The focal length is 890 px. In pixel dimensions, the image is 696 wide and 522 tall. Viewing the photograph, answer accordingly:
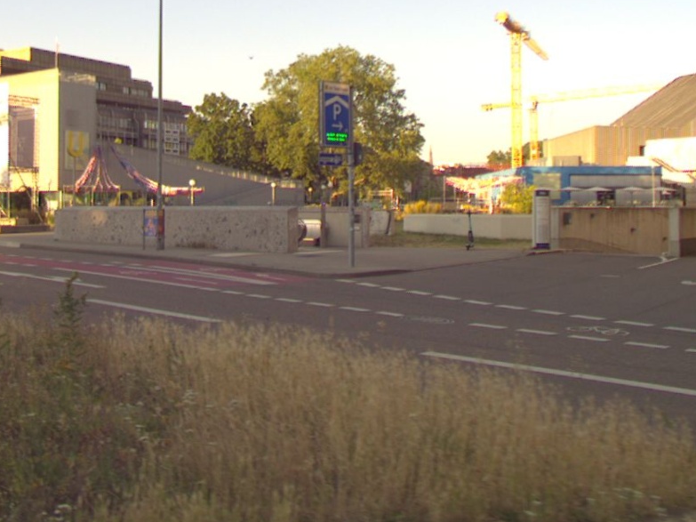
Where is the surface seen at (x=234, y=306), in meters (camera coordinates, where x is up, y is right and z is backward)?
(-0.65, -1.71, -13.18)

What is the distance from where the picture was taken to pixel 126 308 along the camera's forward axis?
1226 cm

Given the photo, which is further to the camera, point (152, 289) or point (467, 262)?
point (467, 262)

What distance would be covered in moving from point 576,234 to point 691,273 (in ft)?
33.6

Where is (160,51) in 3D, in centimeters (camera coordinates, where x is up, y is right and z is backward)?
(639, -586, -2695)

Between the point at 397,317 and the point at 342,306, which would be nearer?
the point at 397,317

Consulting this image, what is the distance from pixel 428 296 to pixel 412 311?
2.43 m

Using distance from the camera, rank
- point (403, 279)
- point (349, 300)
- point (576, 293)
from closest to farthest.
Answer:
1. point (349, 300)
2. point (576, 293)
3. point (403, 279)

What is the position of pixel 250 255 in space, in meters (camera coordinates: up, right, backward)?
(0.13, -2.74, -24.56)

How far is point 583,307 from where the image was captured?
15282mm

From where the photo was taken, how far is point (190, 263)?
23430 millimetres

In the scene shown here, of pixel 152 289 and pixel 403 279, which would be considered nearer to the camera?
pixel 152 289

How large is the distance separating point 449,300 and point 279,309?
3831mm

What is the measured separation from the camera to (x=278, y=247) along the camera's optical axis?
2877 centimetres

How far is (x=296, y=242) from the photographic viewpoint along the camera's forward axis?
28.9 metres

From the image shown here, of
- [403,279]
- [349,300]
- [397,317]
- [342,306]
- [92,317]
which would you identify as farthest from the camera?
[403,279]

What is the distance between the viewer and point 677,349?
1083 cm

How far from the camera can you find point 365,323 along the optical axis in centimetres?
1182

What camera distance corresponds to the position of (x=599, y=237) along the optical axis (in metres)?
34.7

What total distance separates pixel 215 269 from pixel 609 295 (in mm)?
8656

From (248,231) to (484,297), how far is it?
14149 millimetres

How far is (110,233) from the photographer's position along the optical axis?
3286 centimetres

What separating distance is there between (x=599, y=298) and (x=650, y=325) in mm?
3342
